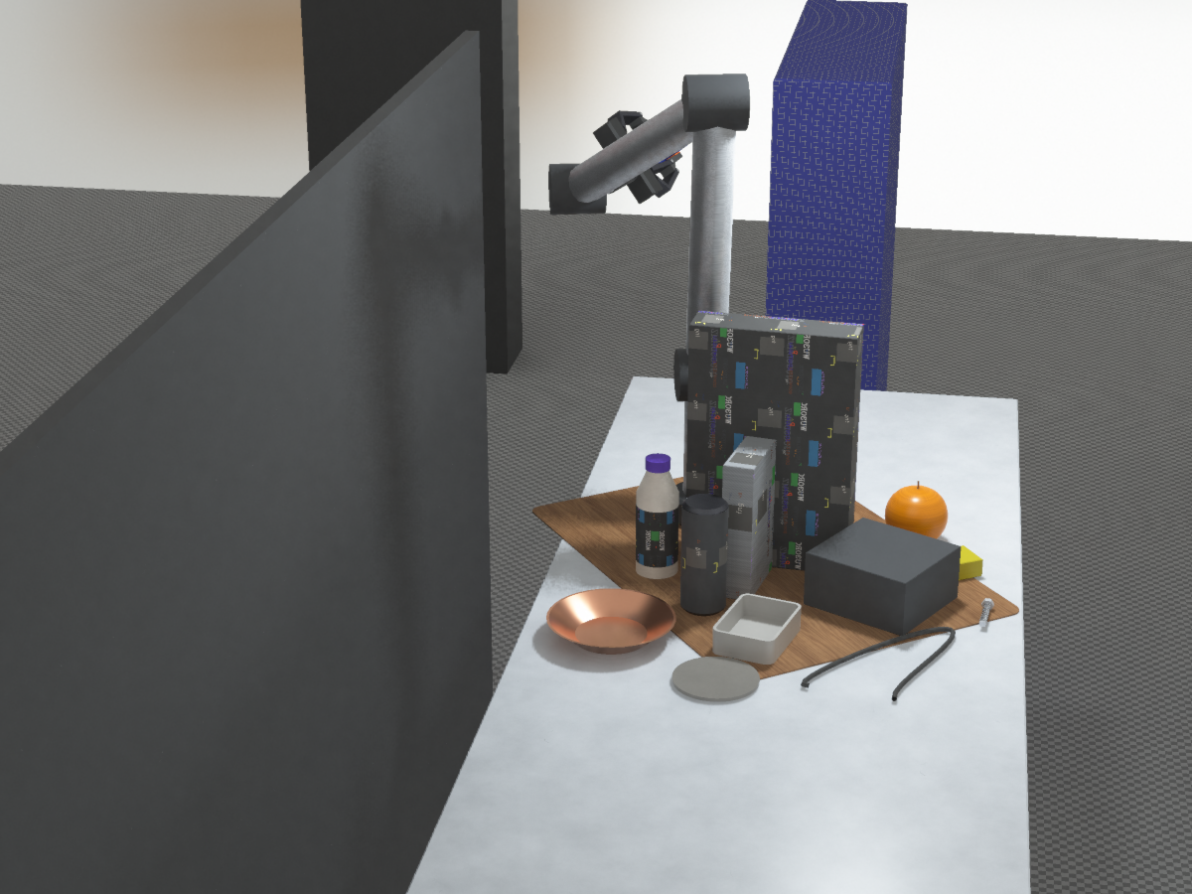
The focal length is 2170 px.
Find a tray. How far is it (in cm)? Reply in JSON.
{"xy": [756, 629], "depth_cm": 245.0}
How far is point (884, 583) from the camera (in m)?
2.432
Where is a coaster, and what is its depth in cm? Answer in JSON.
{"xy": [715, 678], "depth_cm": 234.0}
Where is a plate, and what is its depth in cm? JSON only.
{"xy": [611, 620], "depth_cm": 247.3}
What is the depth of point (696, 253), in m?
2.573
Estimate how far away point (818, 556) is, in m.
2.480
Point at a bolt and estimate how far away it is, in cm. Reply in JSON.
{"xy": [985, 611], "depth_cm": 247.6}
